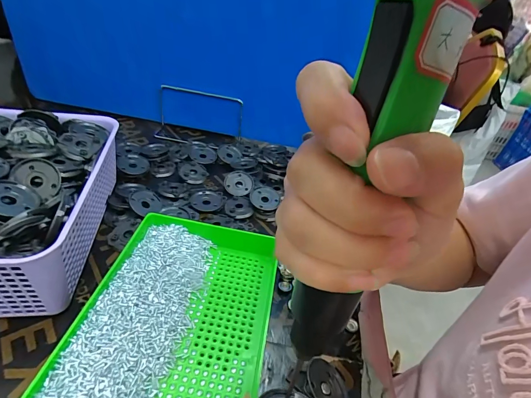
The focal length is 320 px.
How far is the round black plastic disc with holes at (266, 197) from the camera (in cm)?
43.8
